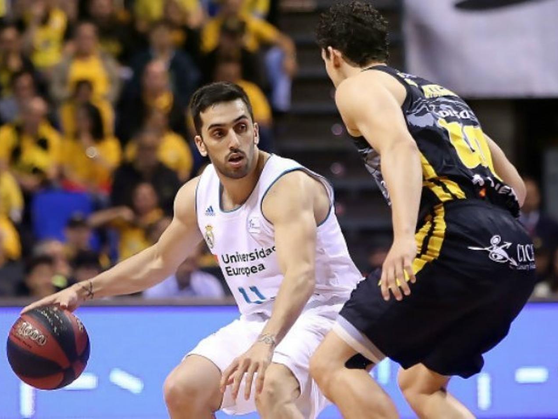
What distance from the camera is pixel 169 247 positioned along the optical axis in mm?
11194

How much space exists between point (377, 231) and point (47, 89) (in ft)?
9.13

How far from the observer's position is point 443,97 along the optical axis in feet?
32.6

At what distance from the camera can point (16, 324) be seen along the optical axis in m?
10.9

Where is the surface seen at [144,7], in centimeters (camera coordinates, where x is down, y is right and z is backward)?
(-164, -109, -2189)

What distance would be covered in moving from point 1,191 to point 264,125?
2.06 metres

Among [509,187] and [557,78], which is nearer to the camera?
[509,187]

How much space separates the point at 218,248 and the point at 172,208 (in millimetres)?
8407

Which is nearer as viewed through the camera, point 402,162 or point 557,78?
point 402,162

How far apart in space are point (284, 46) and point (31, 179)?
274 centimetres

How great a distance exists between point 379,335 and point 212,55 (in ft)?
38.3

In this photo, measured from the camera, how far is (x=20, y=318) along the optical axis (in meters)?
10.9

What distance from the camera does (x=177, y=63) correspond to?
68.5 ft

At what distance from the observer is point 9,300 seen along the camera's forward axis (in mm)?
15200

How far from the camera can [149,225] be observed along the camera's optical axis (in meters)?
18.4

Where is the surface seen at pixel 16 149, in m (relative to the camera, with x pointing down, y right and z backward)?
(-0.44, -1.95, -19.96)

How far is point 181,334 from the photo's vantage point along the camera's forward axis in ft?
49.8

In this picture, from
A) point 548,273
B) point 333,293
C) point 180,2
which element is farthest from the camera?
point 180,2

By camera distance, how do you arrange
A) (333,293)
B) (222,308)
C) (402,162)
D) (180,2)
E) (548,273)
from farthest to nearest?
(180,2) → (548,273) → (222,308) → (333,293) → (402,162)

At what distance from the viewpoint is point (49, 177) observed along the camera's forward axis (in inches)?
766

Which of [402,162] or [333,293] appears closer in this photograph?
[402,162]

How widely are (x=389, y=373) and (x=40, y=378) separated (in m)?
4.55

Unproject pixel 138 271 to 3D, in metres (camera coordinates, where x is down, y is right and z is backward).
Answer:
(0.26, -0.59, -11.26)
